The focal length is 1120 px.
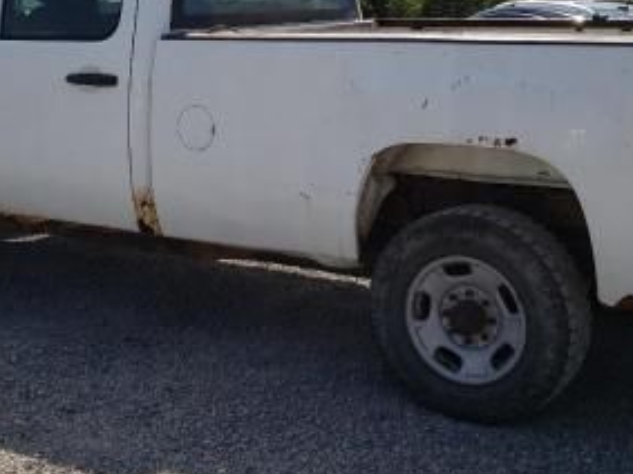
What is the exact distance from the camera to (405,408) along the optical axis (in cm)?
465

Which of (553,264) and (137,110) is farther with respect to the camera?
(137,110)

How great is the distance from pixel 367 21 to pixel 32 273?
246 cm

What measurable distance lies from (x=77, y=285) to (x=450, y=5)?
53441 mm

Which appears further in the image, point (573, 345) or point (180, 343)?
point (180, 343)

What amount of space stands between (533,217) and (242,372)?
148 centimetres

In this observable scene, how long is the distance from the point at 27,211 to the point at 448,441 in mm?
2423

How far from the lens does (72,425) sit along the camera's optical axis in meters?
4.44

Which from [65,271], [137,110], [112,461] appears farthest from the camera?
[65,271]

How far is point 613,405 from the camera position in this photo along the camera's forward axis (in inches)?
187

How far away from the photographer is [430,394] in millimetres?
4530

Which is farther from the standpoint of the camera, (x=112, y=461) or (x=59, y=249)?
(x=59, y=249)

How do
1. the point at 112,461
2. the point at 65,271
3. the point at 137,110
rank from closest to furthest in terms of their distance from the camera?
the point at 112,461 → the point at 137,110 → the point at 65,271

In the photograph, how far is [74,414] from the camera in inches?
179

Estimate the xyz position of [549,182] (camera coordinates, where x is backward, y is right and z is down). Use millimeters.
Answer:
(-4306, 894, -213)

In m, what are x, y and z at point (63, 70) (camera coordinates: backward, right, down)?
(-5.15, -1.18, -0.78)

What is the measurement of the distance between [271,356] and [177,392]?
616 mm

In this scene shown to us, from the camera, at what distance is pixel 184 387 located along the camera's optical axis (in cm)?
485

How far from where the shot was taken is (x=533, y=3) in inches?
1075

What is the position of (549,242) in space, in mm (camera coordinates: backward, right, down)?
(-4227, 874, 18)

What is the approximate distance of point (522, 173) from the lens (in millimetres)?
4334

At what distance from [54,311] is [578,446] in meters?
2.87

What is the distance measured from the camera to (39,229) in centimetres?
564
